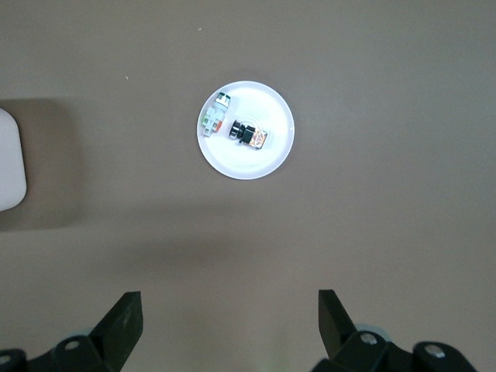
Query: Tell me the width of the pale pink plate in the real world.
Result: approximately 18.6 centimeters
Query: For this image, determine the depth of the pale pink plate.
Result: approximately 58.9 centimeters
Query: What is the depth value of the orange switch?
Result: approximately 55.9 centimeters
